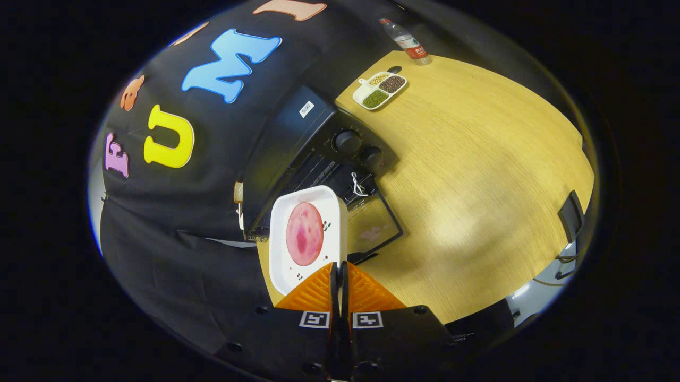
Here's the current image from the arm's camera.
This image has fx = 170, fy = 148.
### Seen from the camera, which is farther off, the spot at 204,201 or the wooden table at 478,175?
spot at 204,201

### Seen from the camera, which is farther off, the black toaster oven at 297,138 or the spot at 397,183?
spot at 397,183

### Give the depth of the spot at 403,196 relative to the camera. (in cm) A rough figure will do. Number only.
32

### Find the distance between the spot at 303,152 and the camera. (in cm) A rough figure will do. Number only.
23

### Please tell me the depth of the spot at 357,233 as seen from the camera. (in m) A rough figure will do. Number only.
0.36

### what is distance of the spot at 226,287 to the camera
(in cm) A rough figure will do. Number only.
51

